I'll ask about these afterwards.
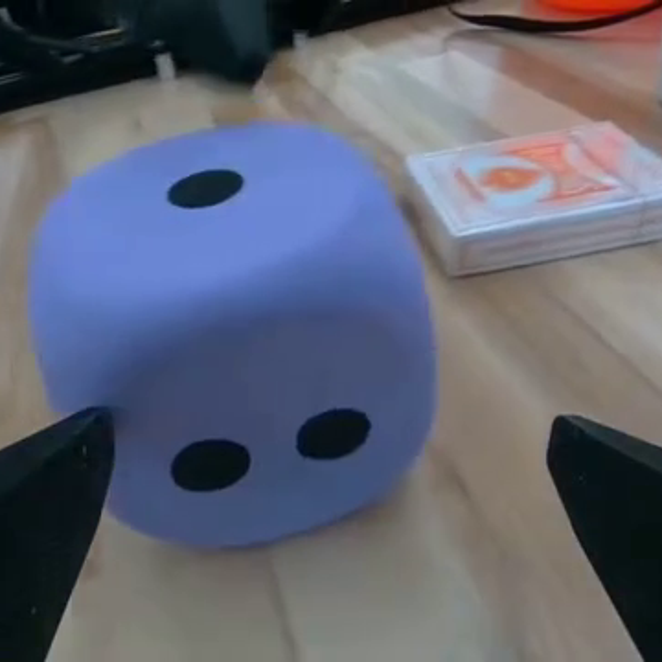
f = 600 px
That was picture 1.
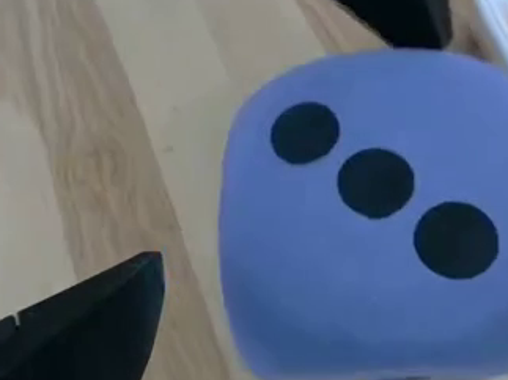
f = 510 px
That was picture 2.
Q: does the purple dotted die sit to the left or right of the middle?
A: right
